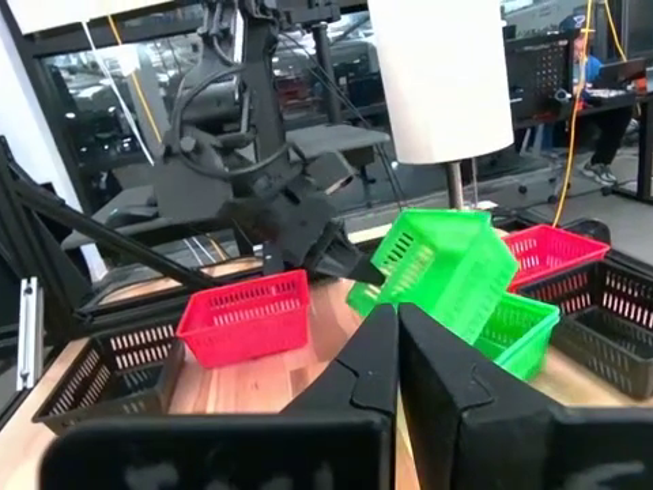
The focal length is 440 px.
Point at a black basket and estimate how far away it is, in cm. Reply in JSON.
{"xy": [645, 334], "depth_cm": 43.0}
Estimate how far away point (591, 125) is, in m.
3.071
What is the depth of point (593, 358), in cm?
38.6
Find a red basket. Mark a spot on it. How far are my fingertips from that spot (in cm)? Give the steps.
Where the fingertips would meet: at (397, 320), depth ≈ 10.9 cm
Red basket: at (244, 321), depth ≈ 49.3 cm
Ahead = object depth - fingertip depth = 49.3 - 10.9 = 38.4 cm
Right of the fingertips ≈ -13.5 cm
Down from the fingertips ≈ 6.8 cm
Total distance = √(ahead² + right² + down²) = √(38.4² + (-13.5)² + 6.8²) = 41.3 cm
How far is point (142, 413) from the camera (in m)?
0.411
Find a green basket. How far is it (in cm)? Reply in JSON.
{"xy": [419, 257], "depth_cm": 41.7}
